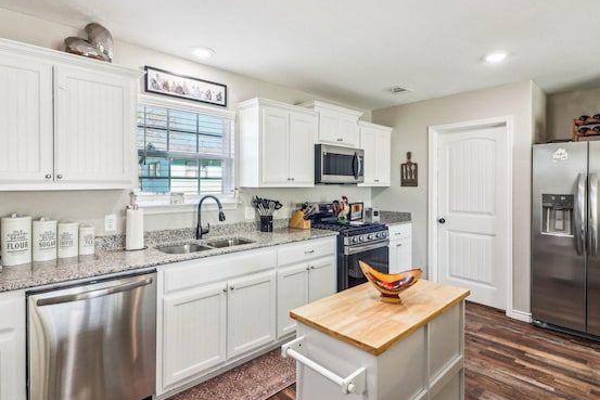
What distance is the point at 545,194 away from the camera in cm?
317

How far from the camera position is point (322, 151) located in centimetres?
354

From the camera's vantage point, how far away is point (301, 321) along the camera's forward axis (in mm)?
1436

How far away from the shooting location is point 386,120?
15.3 feet

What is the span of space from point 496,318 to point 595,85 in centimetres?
268

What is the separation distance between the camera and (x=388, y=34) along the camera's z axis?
7.80ft

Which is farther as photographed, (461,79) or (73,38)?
(461,79)

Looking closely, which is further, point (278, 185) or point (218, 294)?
point (278, 185)

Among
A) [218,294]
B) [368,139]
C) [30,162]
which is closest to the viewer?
[30,162]

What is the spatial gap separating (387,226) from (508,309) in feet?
4.98

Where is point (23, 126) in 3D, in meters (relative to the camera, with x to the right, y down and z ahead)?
(-1.58, -0.42, 1.91)

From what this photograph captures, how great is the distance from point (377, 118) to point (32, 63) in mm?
3938

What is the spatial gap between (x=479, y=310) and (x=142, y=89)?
13.3ft

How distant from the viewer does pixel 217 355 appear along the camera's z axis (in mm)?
2395

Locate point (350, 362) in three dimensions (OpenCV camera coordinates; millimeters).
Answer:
(195, 618, 1279)

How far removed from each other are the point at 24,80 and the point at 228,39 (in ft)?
4.25

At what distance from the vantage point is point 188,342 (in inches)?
88.7

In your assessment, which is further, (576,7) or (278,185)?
(278,185)

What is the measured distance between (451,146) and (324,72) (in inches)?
76.5

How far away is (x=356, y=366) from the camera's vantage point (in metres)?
1.26

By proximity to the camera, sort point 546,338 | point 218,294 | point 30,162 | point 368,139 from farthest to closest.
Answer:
point 368,139 → point 546,338 → point 218,294 → point 30,162

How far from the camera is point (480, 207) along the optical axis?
12.6ft

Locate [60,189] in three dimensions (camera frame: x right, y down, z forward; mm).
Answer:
(-1449, -68, 2027)
